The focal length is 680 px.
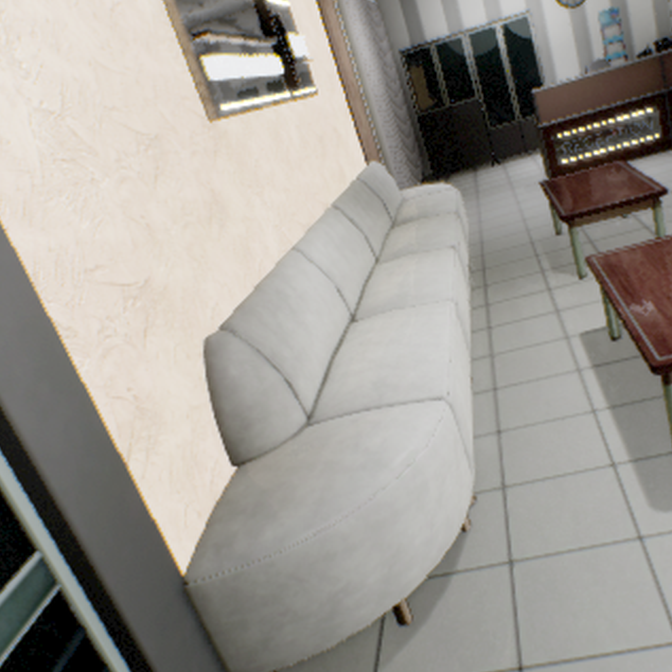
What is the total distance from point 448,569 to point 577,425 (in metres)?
1.09

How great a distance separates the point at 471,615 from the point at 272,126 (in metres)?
3.26

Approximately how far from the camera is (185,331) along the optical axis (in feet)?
8.98

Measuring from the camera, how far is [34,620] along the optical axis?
5.91 feet

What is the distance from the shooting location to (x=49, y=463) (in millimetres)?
1845

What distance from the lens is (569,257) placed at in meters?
5.72

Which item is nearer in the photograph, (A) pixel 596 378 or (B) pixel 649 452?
(B) pixel 649 452

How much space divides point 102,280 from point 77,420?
20.8 inches

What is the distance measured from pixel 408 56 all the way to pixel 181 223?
9.37m

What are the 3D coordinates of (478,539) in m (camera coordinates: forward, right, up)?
(2.76, 0.60, -0.85)

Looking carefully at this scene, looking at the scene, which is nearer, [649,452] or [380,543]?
[380,543]

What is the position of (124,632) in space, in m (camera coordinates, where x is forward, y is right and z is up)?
(1.99, -0.58, -0.83)

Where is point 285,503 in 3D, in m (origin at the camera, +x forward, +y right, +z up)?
(2.31, -0.16, -0.56)

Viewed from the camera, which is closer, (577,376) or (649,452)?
(649,452)

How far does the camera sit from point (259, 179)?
399 centimetres

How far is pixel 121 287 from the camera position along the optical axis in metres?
2.40

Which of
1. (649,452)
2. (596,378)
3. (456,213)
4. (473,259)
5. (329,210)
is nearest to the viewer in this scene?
(649,452)

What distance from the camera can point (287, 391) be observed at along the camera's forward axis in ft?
9.20

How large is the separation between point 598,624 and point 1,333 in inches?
77.7

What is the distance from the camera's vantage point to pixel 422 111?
11.4 m

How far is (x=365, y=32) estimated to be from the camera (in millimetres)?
8792

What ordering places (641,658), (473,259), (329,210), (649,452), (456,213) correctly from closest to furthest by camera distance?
(641,658) → (649,452) → (329,210) → (456,213) → (473,259)

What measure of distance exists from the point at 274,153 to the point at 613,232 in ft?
11.0
